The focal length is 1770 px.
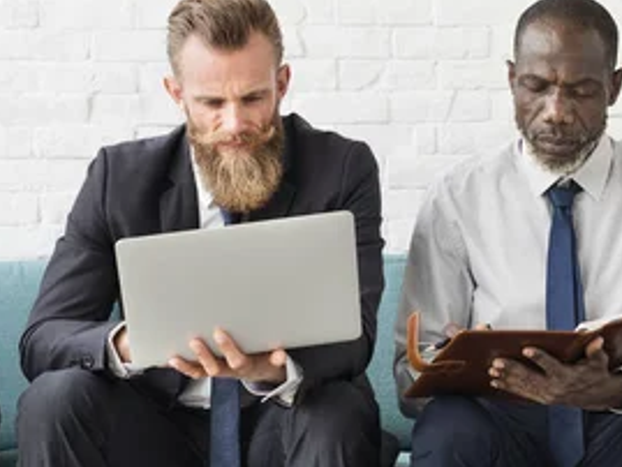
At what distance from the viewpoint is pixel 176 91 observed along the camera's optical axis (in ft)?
9.99

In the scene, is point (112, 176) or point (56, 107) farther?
point (56, 107)

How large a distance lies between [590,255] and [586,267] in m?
0.02

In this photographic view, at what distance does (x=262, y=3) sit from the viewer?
3064 mm

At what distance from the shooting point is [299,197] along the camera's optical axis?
10.1 ft

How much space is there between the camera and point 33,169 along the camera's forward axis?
4081mm

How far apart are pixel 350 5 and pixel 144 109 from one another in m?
0.53

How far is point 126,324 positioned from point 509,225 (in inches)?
30.4

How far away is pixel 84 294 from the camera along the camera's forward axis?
3.08 meters

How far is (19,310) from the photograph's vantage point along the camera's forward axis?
366 cm

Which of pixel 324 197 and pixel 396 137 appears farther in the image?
pixel 396 137

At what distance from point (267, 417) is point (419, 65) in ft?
4.28

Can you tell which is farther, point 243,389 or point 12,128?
point 12,128

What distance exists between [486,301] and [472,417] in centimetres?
34

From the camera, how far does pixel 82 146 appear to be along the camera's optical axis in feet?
13.4

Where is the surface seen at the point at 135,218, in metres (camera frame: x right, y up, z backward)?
(-0.31, 0.03, -3.08)

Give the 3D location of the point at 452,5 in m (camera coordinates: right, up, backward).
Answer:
(0.32, 0.52, -4.04)

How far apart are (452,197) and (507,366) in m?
0.51

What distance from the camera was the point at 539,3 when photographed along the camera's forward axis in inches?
122

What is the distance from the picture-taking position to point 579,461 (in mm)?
2955

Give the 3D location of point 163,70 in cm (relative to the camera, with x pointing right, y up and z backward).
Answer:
(-34, 37, -406)
